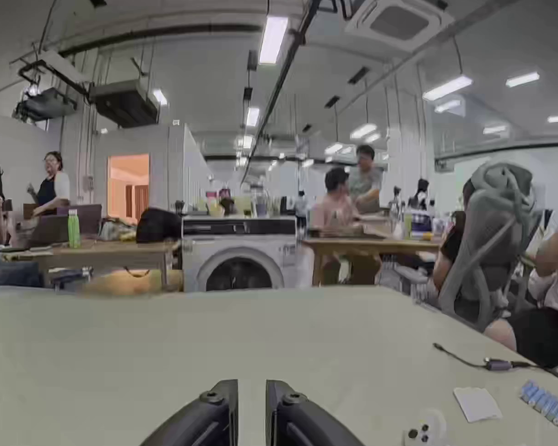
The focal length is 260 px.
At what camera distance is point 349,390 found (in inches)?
14.65

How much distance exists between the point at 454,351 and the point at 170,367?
649mm

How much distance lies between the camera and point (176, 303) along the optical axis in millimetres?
812

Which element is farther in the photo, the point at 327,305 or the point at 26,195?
the point at 26,195

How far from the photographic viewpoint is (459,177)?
4460 mm

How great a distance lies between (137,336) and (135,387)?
0.711 ft

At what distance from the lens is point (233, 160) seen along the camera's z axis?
8.076 meters

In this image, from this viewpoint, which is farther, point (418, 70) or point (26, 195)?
point (418, 70)

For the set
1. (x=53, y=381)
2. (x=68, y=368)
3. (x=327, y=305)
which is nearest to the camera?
(x=53, y=381)

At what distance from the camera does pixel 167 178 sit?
5802mm

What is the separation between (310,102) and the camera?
8283mm

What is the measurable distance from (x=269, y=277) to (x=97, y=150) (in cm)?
623.5

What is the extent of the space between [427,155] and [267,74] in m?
4.860

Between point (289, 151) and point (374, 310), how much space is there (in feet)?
26.561

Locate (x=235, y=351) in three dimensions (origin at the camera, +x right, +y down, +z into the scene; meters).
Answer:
(-0.092, 0.275, 0.507)

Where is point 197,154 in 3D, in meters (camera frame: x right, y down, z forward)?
(-2.298, -2.036, 7.197)

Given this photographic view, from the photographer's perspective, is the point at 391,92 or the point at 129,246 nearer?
the point at 129,246

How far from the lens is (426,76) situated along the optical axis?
6.023 m

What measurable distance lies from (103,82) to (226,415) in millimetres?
7118

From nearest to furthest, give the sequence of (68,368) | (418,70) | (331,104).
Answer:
1. (68,368)
2. (418,70)
3. (331,104)

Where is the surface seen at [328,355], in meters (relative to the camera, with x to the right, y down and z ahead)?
(0.113, 0.276, 0.499)

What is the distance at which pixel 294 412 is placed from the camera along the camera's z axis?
67mm

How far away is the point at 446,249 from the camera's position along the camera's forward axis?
100.7cm
